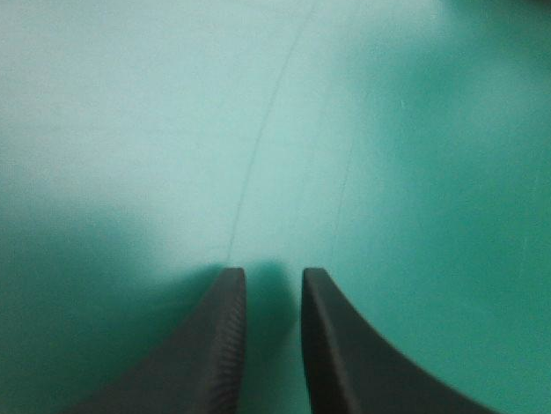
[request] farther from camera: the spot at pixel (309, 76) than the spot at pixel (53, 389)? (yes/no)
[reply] Yes
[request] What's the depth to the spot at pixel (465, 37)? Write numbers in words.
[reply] Six inches
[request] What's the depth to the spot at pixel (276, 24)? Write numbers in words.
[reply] Five inches
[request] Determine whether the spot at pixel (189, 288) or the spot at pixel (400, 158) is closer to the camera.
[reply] The spot at pixel (189, 288)
